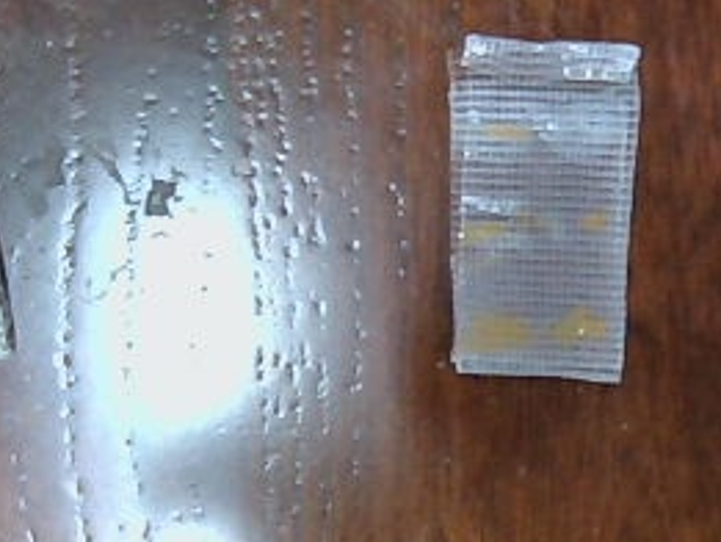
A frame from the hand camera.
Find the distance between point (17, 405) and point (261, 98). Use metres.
0.075
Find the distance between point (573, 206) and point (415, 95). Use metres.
0.035
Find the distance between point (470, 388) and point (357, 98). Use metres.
0.058
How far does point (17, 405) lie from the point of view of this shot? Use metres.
0.251
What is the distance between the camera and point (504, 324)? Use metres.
0.236
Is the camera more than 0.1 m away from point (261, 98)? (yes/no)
yes
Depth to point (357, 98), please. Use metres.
0.236
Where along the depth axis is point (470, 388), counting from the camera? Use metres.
0.240
